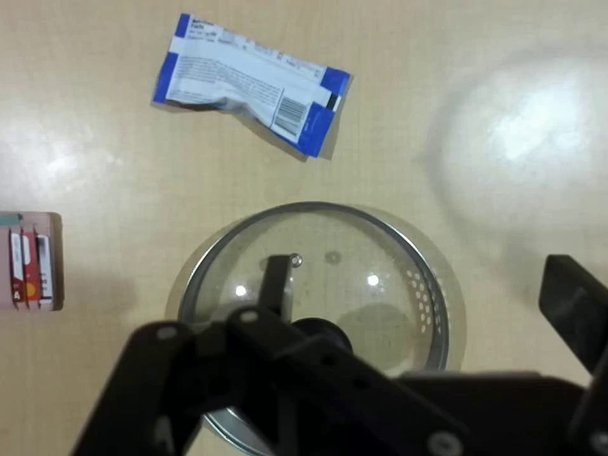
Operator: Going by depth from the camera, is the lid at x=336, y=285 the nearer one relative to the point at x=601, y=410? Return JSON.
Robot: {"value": false}
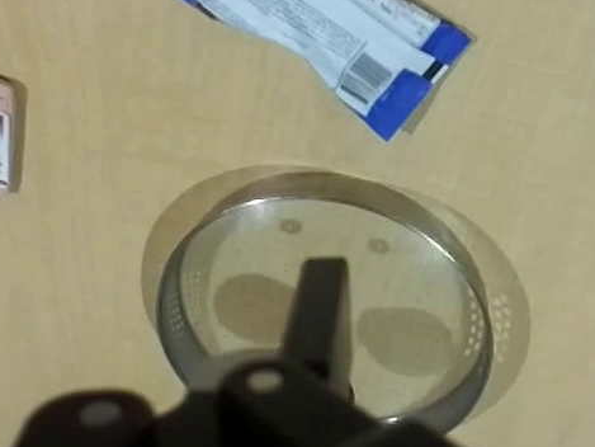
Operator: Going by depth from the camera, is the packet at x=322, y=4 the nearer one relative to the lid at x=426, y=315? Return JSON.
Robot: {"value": true}
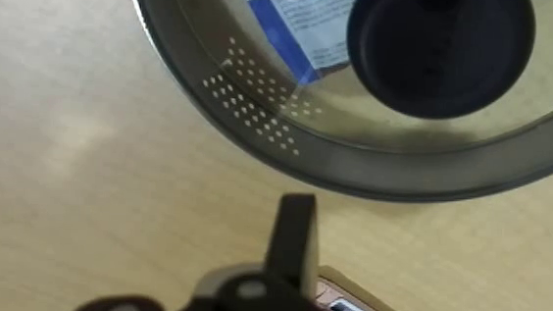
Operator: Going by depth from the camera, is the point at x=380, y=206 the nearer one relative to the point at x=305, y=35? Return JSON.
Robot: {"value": false}
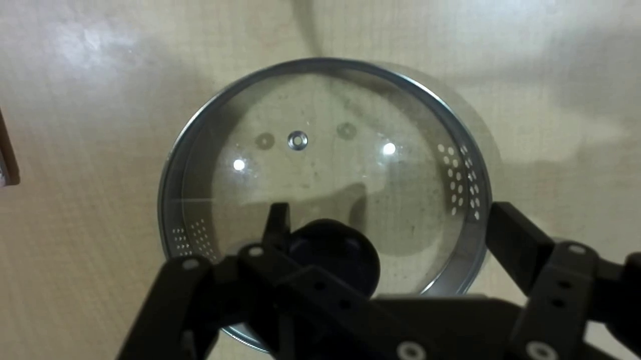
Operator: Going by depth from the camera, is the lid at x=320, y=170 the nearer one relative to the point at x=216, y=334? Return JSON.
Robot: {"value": false}
